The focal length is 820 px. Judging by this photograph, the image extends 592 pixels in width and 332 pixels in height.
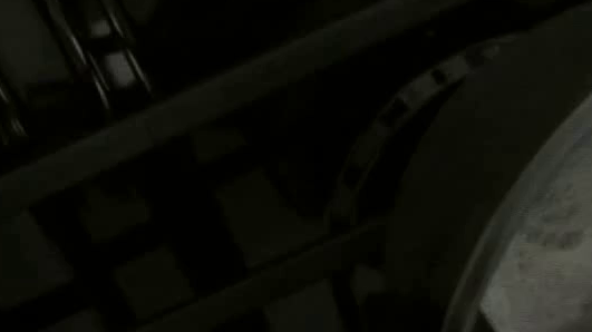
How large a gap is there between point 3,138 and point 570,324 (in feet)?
0.558

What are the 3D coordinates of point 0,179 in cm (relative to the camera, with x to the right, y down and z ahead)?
(-6.9, 0.3, 19.0)

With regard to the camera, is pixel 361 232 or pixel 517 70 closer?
pixel 517 70

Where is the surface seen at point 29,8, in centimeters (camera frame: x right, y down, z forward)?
(-7.5, -4.4, 23.4)

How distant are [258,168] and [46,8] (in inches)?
3.07

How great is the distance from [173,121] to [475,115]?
2.75 inches

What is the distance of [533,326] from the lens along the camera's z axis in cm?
22.1

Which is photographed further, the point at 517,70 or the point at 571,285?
the point at 571,285

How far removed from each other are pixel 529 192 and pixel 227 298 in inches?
3.78

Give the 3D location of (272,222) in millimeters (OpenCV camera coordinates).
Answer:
(-8, 18, 265)

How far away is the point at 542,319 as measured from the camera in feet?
0.725

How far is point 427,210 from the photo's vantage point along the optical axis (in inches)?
6.66

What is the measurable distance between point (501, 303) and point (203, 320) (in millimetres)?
79

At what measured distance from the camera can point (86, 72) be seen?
241 mm

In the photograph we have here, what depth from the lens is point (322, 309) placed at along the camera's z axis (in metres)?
0.265

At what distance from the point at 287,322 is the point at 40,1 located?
122mm

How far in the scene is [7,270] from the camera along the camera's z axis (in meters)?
0.251

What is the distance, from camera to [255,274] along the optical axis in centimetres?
20.7

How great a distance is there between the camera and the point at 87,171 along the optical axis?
0.194m

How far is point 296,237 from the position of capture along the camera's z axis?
26.8 cm
